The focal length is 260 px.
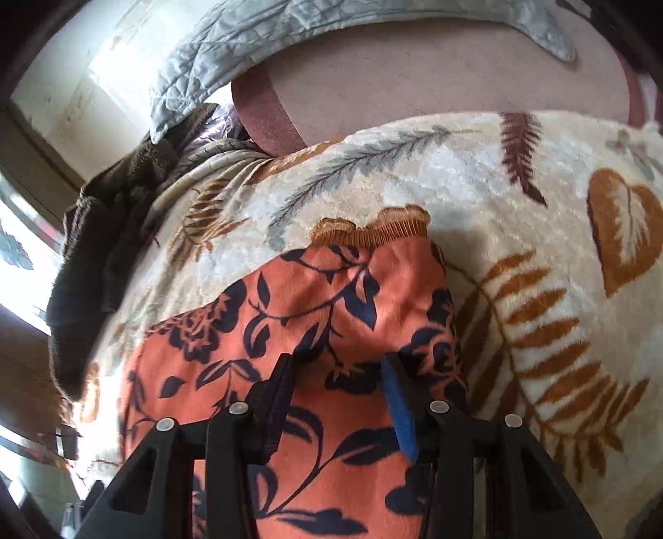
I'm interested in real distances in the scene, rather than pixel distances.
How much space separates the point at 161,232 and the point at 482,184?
0.44 m

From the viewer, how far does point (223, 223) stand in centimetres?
27.7

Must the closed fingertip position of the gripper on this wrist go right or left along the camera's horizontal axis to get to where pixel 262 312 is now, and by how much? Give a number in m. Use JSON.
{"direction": "left", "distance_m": 0.039}

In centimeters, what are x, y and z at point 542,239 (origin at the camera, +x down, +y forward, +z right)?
(-3.7, 13.2, 14.4)

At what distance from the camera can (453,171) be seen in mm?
185

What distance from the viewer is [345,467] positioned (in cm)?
8.2

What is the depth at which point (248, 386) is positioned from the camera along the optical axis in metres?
0.12

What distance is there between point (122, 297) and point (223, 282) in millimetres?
270

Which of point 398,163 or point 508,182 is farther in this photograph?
point 398,163

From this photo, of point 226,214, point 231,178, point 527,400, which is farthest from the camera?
point 231,178

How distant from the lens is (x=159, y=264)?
28.6 cm

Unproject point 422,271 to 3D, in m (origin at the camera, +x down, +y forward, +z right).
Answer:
(-0.009, 0.111, 0.039)

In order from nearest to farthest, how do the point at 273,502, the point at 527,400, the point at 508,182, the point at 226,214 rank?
the point at 273,502 < the point at 527,400 < the point at 508,182 < the point at 226,214

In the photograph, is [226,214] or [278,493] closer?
[278,493]

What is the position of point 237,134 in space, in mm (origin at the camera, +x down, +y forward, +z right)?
(-285, 371, -179)

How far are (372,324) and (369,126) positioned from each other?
317 mm

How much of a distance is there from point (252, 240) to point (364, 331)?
7.03 inches

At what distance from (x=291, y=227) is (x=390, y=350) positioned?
0.533 feet

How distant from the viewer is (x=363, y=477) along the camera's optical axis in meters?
0.08

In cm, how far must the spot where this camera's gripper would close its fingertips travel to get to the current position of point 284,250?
12.2

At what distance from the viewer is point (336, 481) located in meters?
0.08

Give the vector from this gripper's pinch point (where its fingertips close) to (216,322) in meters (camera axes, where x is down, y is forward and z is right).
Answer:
(-0.018, 0.009, -0.072)

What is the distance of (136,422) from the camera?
120 millimetres

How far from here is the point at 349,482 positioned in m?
0.08

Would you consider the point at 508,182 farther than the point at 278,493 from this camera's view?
Yes

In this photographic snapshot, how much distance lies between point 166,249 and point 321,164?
0.789ft

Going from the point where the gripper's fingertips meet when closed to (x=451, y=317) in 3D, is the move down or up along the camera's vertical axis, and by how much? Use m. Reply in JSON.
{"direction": "up", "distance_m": 0.025}
